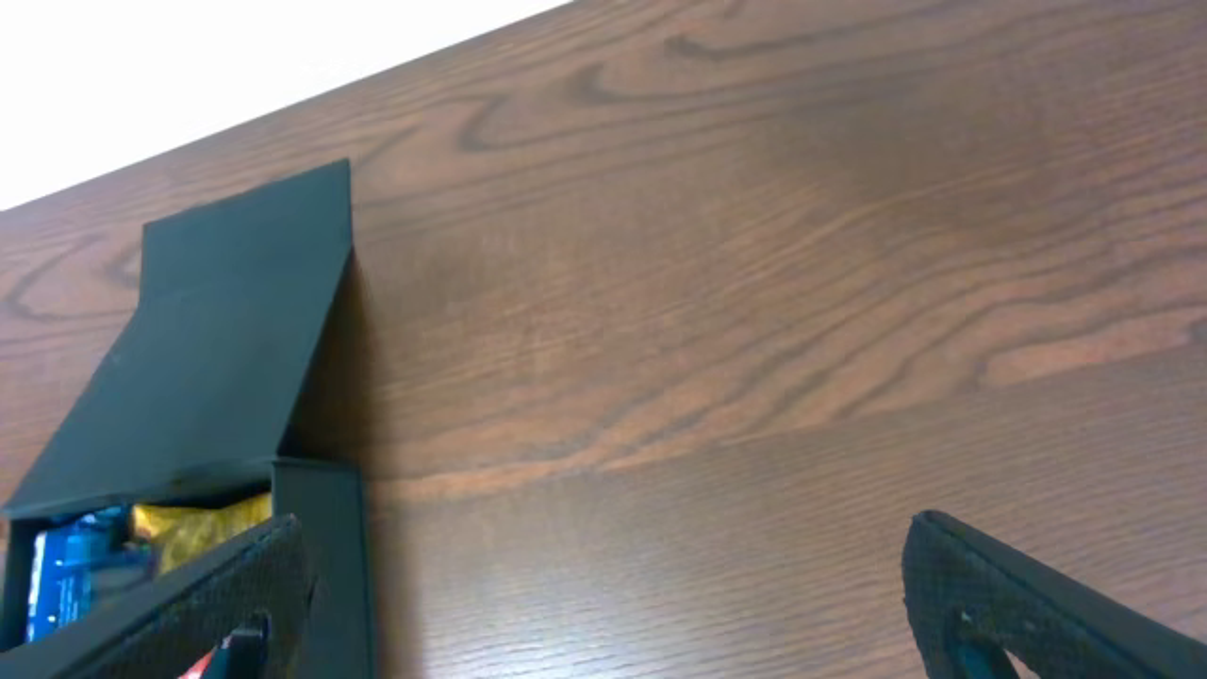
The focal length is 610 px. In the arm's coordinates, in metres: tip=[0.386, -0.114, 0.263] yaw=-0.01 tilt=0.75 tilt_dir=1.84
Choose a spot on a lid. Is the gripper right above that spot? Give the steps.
Lid: pixel (181, 408)
Where the gripper would land: (717, 527)
Gap right in the image ≈ -0.329 m
Gap up in the image ≈ 0.070 m
Image right, in the arm's axes = (cos(yaw), sin(yaw)) = (cos(-0.01), sin(-0.01)) = (1.000, -0.010)
Image up, in the arm's axes = (-sin(yaw), cos(yaw)) = (0.010, 1.000)
Move = gap right × image right + gap up × image up = -0.329 × (1.000, -0.010) + 0.070 × (0.010, 1.000) = (-0.328, 0.073) m
Goal = tip + move = (0.386, -0.114) + (-0.328, 0.073) = (0.058, -0.041) m
Distance to move = √((-0.328)² + 0.073²) = 0.336 m
Lined up (within 0.02 m)? 0.336 ≥ 0.02, so no
